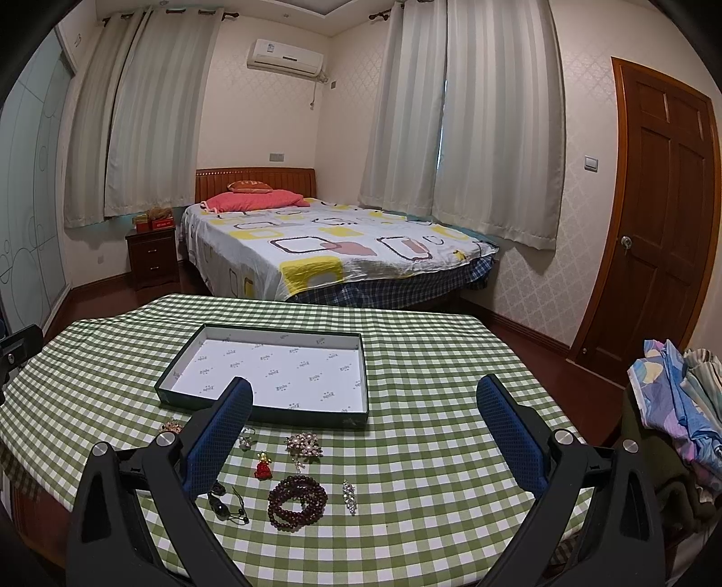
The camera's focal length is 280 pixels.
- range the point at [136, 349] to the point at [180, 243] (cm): 223.6
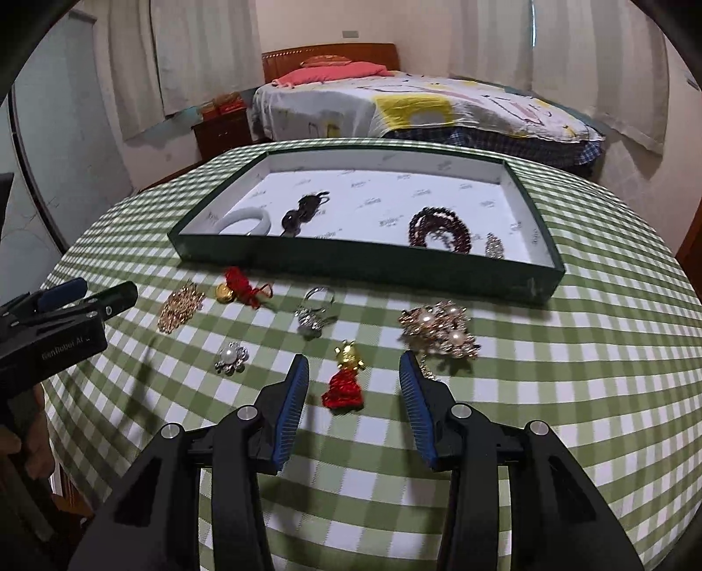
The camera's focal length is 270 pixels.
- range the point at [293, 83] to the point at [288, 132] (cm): 89.0
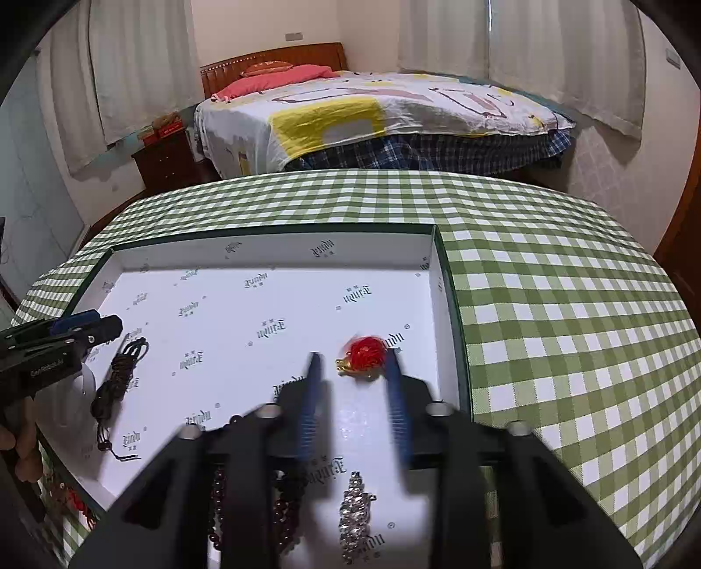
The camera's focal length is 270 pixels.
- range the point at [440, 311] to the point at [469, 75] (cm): 176.5
